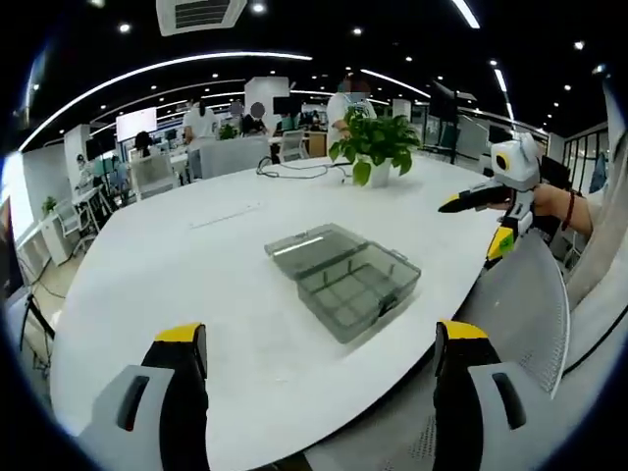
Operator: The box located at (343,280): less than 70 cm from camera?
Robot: Yes
